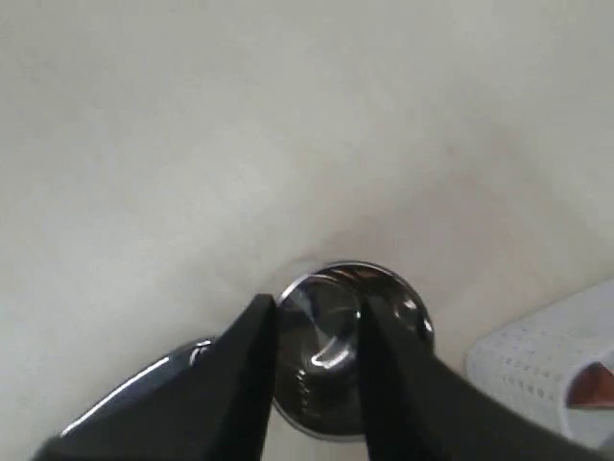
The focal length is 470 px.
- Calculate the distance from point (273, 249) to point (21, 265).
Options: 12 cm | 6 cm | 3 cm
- 12 cm
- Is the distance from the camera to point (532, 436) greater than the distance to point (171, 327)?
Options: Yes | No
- No
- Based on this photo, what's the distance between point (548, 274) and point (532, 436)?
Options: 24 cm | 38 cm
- 24 cm
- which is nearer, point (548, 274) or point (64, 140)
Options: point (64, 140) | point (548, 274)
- point (64, 140)
